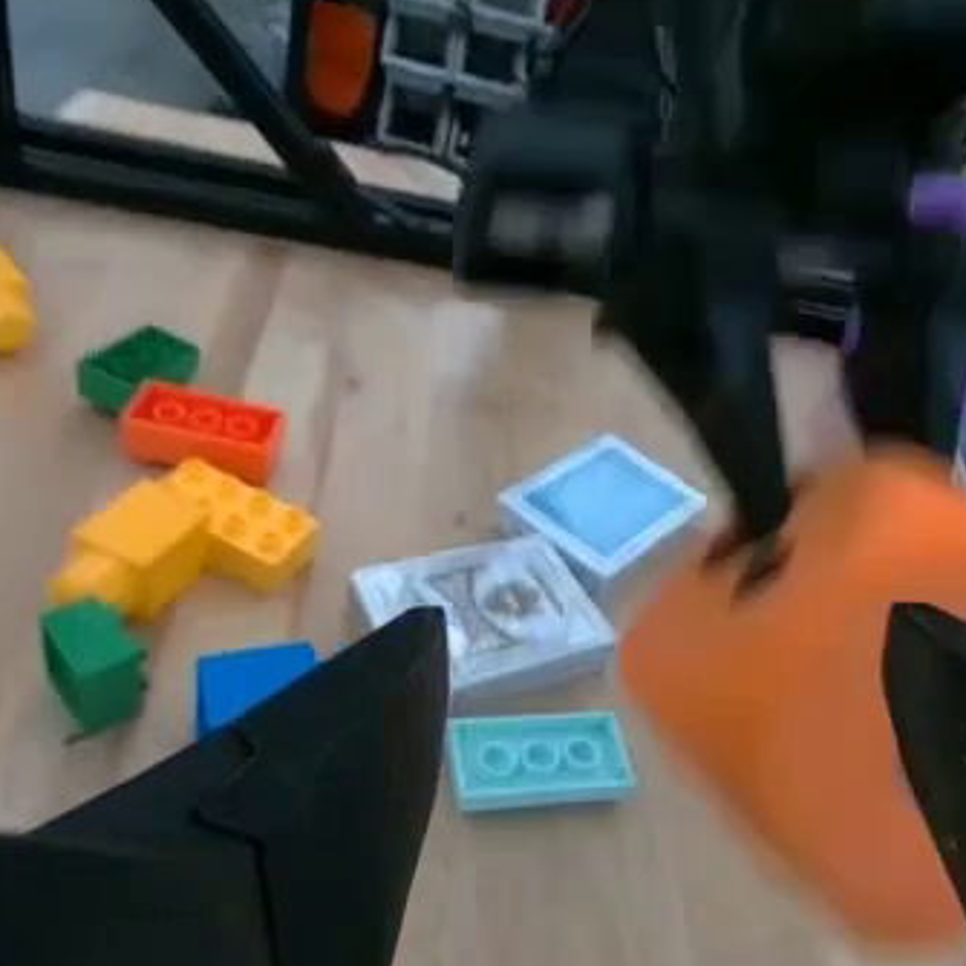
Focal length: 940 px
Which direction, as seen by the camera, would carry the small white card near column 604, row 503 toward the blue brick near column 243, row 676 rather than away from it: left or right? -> left
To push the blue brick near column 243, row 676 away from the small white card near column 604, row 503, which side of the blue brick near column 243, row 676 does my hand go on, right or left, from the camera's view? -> right
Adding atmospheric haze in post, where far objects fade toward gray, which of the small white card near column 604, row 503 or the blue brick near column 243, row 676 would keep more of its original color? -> the blue brick
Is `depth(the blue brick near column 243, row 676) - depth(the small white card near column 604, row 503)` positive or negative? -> negative
